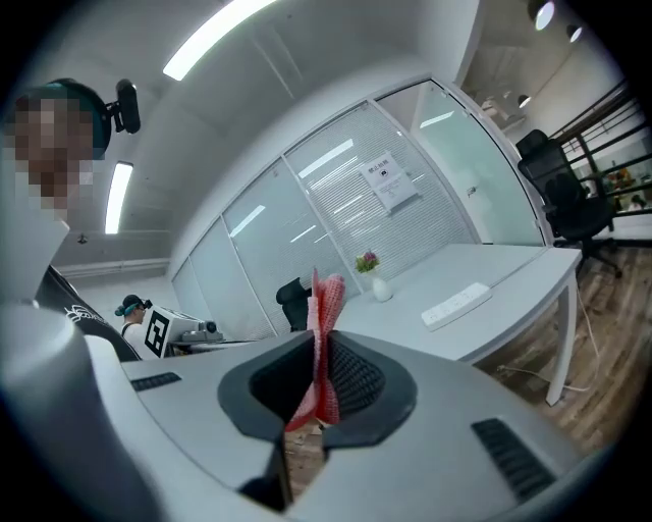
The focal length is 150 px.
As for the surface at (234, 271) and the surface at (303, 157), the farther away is the surface at (234, 271).
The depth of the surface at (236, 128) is 6.4 feet.
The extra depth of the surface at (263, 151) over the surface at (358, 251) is 1.2 feet.
